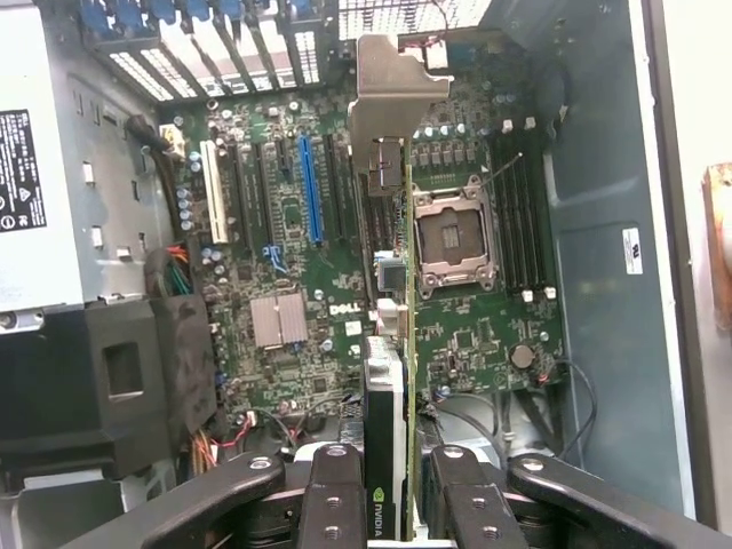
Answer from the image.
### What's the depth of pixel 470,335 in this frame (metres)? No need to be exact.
0.40

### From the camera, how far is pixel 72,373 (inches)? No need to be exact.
10

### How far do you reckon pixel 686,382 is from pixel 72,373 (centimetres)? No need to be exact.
34

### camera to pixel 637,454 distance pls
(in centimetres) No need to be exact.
31

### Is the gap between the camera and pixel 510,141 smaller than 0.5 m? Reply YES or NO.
YES

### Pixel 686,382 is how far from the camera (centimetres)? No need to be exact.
25

